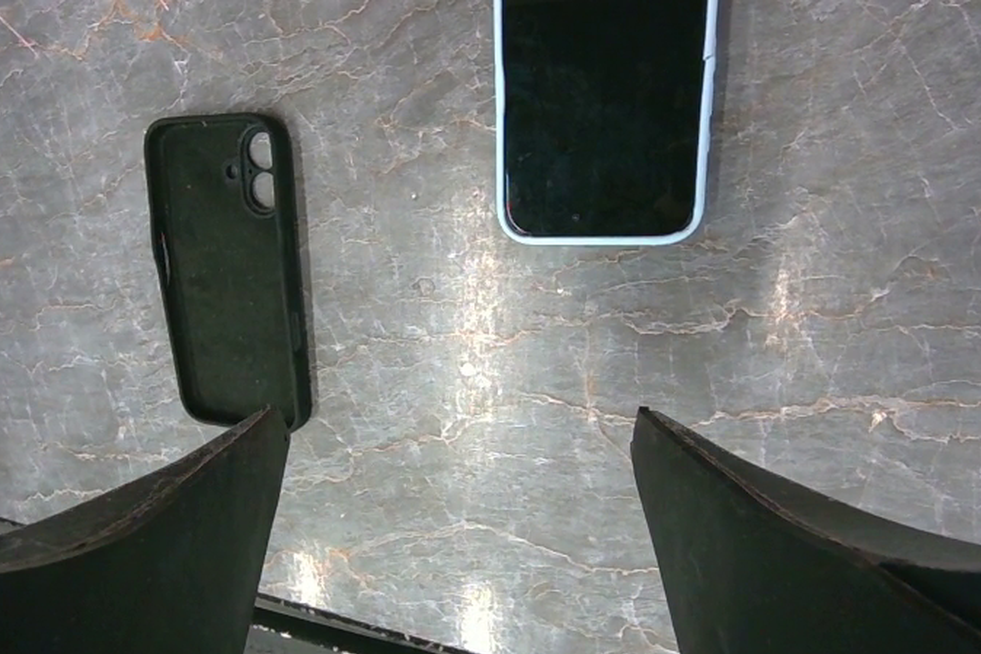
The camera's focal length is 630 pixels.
Query: Operator check: the phone case seen at (517, 236) left or right of TCP? Tell me briefly.
Result: It's right for the phone case seen at (517, 236).
Query: How much more must the gripper move forward for its fingers to be level with the phone case seen at (517, 236)? A rough figure will do. Tell me briefly.
Result: 107 millimetres or so.
